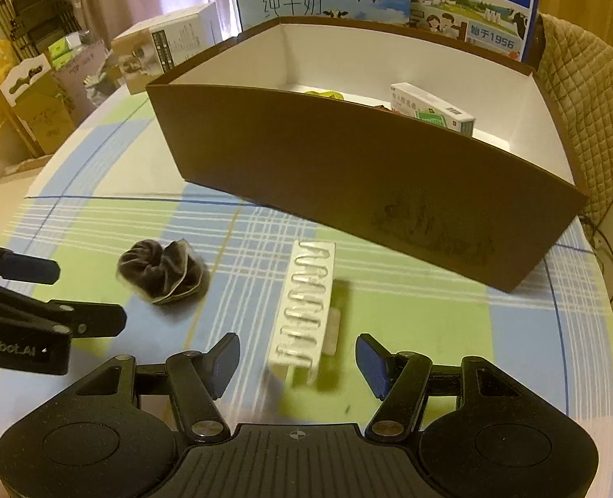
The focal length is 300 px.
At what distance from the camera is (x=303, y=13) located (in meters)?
0.386

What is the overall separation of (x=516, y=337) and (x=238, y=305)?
0.220 metres

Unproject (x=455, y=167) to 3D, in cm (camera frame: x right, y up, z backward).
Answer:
(8.6, 4.9, -16.0)

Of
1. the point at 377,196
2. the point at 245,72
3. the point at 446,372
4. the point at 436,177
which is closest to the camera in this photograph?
the point at 446,372

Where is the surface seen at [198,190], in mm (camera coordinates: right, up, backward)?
(-113, 63, -305)

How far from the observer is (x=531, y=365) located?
6.95 inches

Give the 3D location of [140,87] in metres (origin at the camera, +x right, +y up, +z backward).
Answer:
(-0.324, 0.326, -0.483)

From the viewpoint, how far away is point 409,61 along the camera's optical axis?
0.323 m

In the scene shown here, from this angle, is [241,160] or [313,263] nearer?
[313,263]

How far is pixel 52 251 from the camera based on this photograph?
0.272 m

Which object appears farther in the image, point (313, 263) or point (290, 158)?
point (290, 158)

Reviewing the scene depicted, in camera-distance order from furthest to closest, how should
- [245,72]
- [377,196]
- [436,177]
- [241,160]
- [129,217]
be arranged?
[245,72] → [129,217] → [241,160] → [377,196] → [436,177]

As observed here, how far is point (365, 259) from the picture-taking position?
24.3 cm

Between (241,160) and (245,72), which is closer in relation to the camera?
(241,160)

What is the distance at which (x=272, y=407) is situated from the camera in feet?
0.584

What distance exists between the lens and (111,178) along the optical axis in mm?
337

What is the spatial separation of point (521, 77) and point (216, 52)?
353 mm

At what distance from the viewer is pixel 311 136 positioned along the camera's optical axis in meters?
0.194

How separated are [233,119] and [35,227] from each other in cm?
33.8

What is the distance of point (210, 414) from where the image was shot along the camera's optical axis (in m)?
0.060

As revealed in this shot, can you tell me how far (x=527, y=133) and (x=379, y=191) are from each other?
0.741ft

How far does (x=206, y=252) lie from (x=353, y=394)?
0.546 feet

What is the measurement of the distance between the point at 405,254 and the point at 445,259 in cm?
3.4
